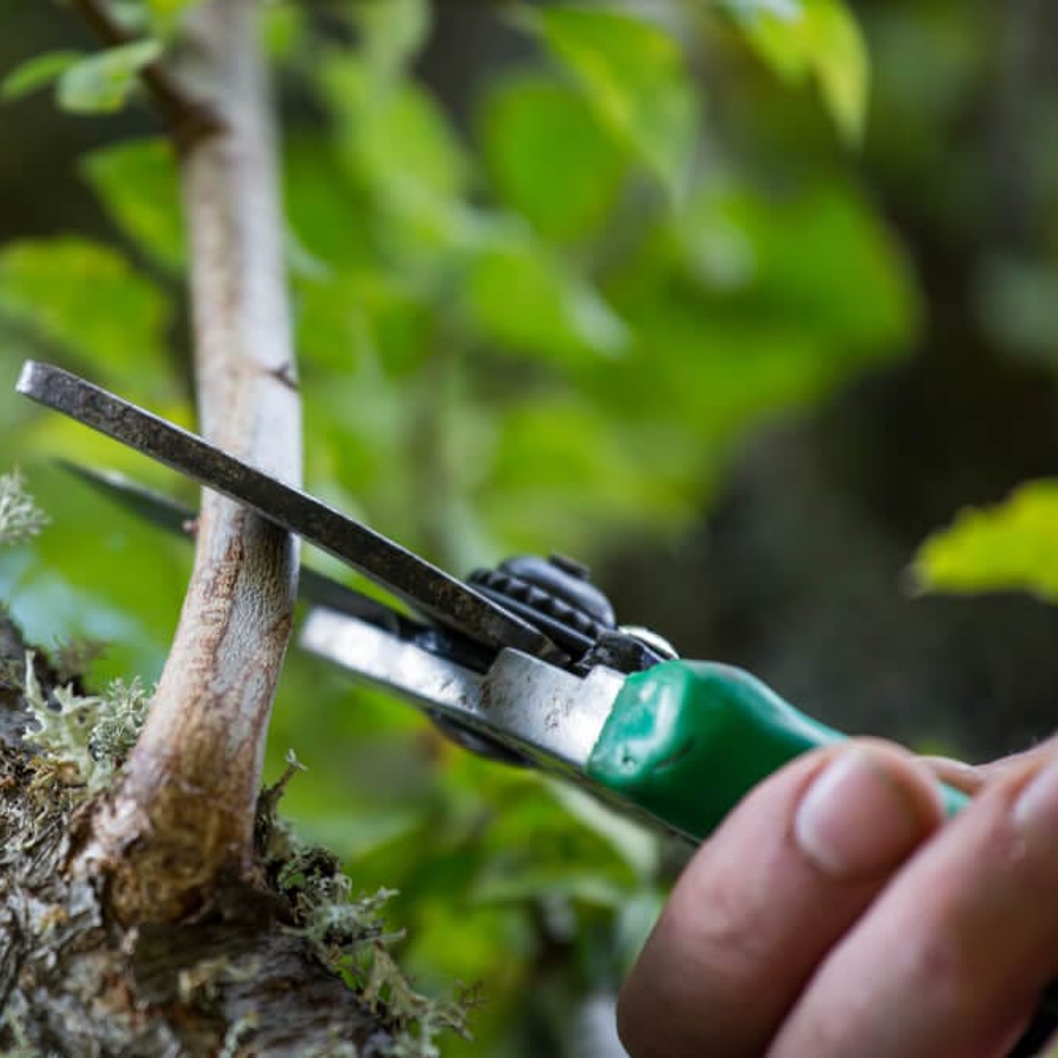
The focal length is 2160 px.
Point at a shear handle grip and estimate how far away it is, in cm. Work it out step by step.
Position in the image: (701, 744)
Opposite edges: (597, 744), (965, 798)
Apparent size = √((965 - 597)² + (798 - 744)²) = 372 px
True size ≈ 3.6 cm
Distance = focal length × true size / apparent size = 2160 × 3.6 / 372 = 20.9 cm
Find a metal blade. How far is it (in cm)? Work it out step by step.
Position in the image: (287, 508)
Opposite edges: (26, 365), (563, 660)
Apparent size = √((563 - 26)² + (660 - 365)²) = 613 px
True size ≈ 6.3 cm
Distance = focal length × true size / apparent size = 2160 × 6.3 / 613 = 22.2 cm
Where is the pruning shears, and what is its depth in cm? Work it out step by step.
Position in the image: (492, 646)
Opposite edges: (16, 384), (960, 805)
Apparent size = √((960 - 16)² + (805 - 384)²) = 1034 px
True size ≈ 10.8 cm
Distance = focal length × true size / apparent size = 2160 × 10.8 / 1034 = 22.6 cm
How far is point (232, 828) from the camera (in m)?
0.216
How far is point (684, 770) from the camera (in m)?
0.210
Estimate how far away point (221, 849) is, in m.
0.215
